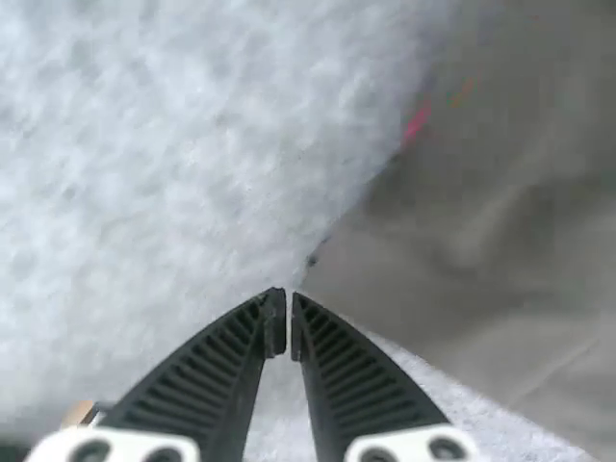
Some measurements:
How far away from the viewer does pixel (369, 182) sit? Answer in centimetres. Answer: 18.2 centimetres
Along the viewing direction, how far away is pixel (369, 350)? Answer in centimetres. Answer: 10.5 centimetres
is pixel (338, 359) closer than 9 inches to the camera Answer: yes
